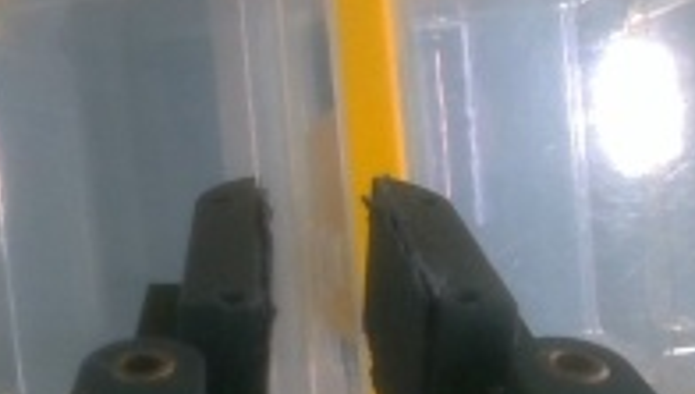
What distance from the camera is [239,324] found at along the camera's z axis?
0.07 m

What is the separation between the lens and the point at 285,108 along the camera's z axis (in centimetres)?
9.8

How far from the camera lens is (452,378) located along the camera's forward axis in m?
0.07

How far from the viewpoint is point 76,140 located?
0.371 feet

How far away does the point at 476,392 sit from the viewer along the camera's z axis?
70 mm

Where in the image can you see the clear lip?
[303, 30]

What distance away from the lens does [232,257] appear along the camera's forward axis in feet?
0.27

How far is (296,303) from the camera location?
9.6 centimetres

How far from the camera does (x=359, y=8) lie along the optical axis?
139mm
